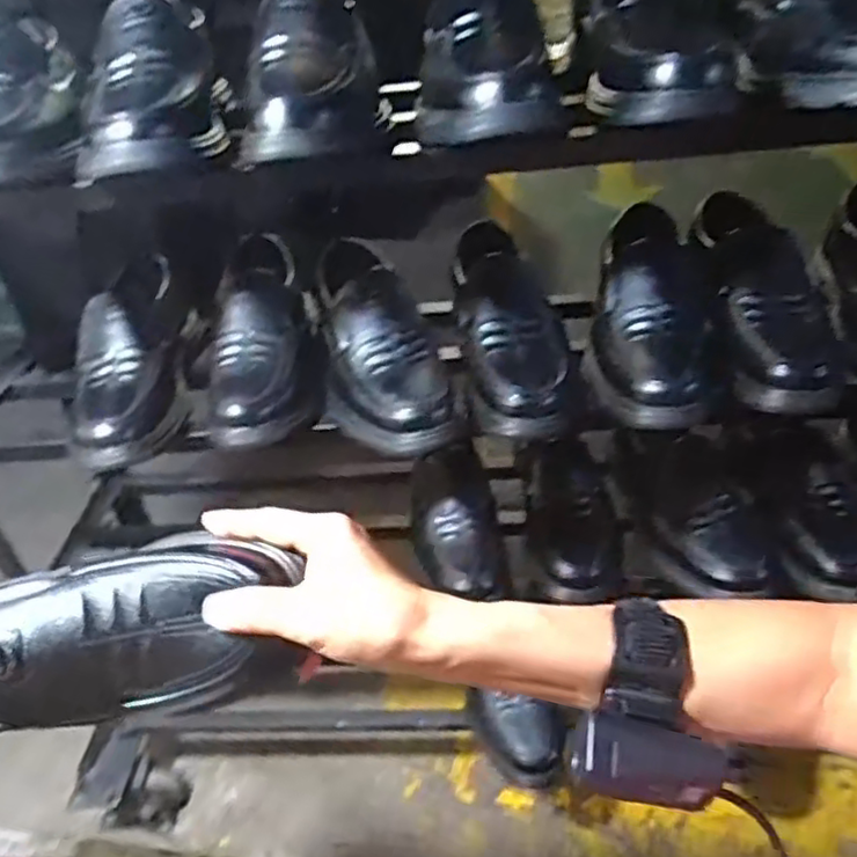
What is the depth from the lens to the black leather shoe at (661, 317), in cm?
64.3
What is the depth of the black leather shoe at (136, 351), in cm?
65.3
